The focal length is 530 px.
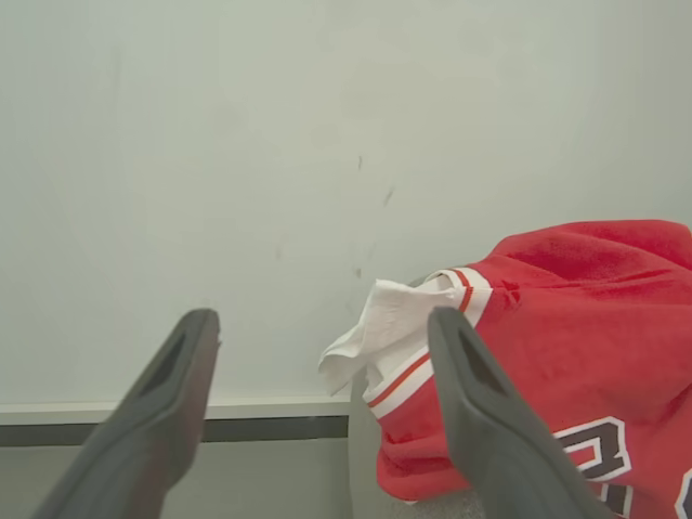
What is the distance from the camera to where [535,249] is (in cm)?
28.0

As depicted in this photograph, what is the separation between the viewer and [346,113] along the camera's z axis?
20.65 inches

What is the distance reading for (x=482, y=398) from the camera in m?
0.083

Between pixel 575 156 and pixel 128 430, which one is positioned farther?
pixel 575 156

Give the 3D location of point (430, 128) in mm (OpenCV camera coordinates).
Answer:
(84, -129, 535)

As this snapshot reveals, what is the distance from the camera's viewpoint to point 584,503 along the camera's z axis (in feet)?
0.206

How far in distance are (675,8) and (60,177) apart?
2.008ft

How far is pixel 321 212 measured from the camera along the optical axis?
56.4 cm

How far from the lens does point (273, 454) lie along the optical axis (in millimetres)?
655

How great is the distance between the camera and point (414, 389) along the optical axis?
0.269m

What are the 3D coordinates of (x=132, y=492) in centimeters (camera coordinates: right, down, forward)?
(-2.9, 3.1, 6.8)

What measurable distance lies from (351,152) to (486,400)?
47.5 centimetres

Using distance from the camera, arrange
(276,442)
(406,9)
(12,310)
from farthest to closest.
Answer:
(276,442), (12,310), (406,9)

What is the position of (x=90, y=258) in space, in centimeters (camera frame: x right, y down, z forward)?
(-27.6, -0.1, 56.7)

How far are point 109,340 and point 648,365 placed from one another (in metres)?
0.574

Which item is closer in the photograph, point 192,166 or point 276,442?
point 192,166

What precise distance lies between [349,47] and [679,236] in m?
0.346

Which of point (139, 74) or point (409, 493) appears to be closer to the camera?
point (409, 493)

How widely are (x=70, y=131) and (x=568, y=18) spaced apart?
0.480 meters

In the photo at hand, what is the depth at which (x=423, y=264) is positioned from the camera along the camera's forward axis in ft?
1.949

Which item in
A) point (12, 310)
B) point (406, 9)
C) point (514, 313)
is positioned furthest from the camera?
point (12, 310)

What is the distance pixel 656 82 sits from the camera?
1.734ft

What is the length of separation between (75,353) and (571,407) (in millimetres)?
586
